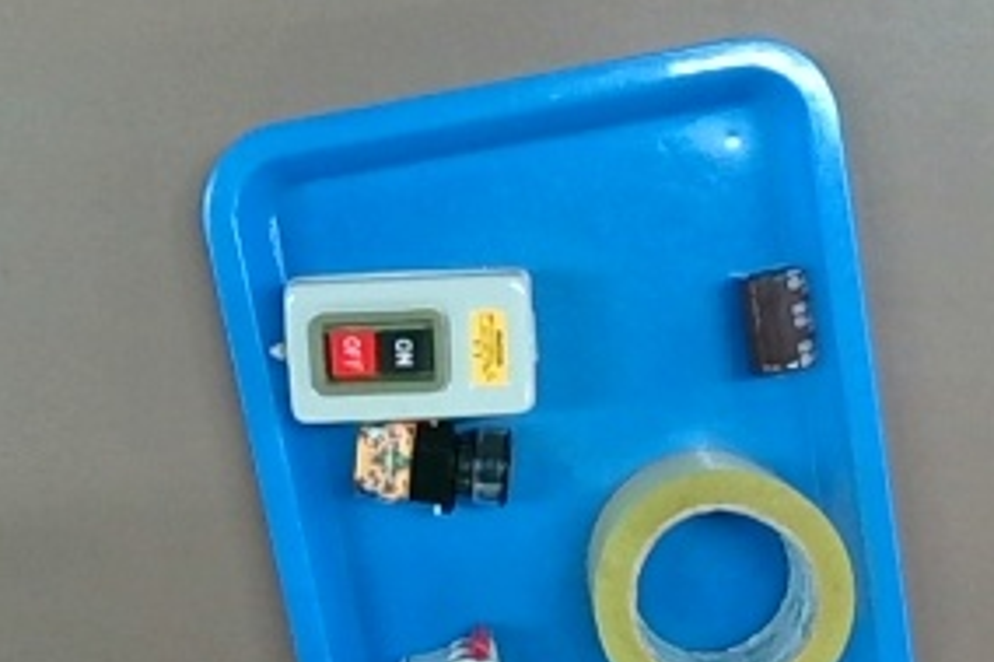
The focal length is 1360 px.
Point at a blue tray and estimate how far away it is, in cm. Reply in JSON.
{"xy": [638, 183], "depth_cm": 58.3}
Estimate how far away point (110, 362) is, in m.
0.594
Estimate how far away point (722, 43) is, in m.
0.550
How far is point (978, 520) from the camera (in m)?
0.617
